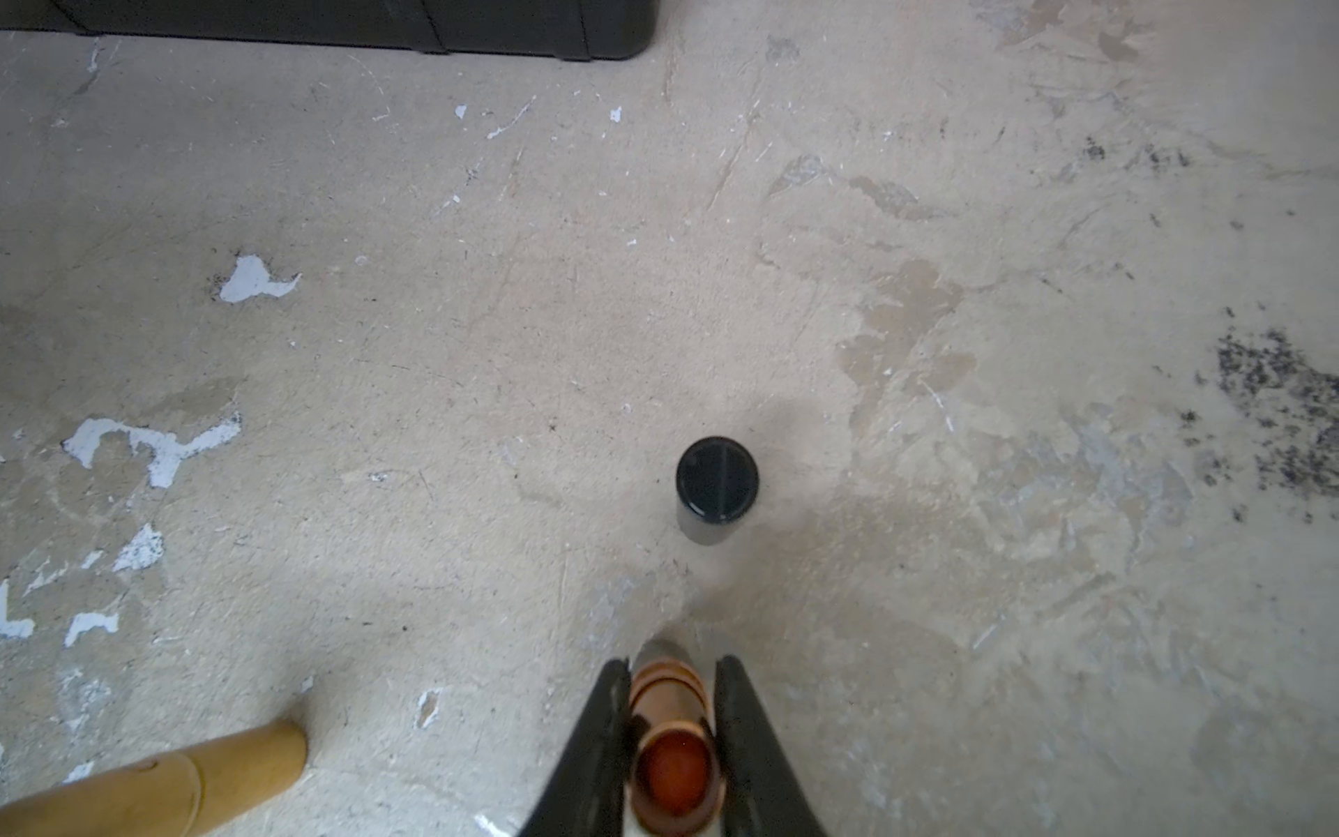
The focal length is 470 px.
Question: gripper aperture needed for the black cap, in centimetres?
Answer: About 1.9 centimetres.

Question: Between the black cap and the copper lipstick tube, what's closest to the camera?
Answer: The copper lipstick tube.

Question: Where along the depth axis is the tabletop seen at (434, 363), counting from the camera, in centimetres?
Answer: About 17.5 centimetres.

